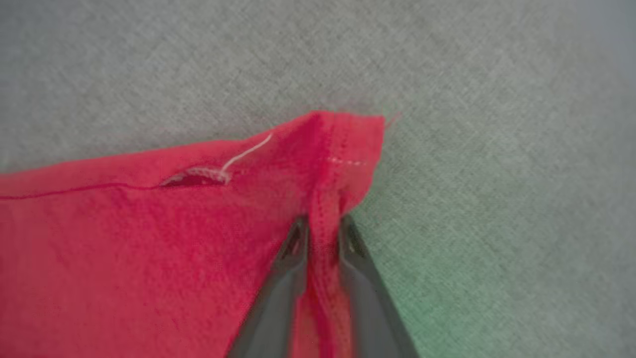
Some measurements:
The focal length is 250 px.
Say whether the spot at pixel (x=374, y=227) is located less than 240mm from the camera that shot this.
yes

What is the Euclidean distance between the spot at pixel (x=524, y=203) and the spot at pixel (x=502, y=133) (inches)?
roughly 1.2in

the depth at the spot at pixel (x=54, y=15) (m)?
roughly 0.095m

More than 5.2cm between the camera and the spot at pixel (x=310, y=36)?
yes

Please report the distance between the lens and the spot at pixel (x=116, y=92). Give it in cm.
roughly 9.8cm

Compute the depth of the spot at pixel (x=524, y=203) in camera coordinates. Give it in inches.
roughly 3.9in

